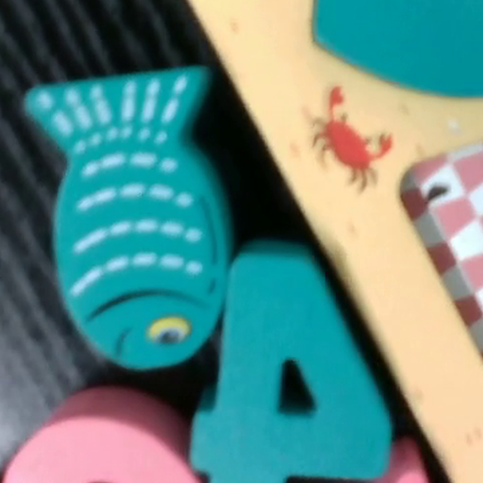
Question: Judging by the image, how wide do you think the teal fish is? (Unit: cm)
Answer: 2.3 centimeters

Question: How far does the teal fish lie from the point of view of this shot? (Unit: cm)
Answer: 10.5 centimeters

Question: What's the end-to-end length of the teal fish? (Unit: cm)
Answer: 3.9 centimeters

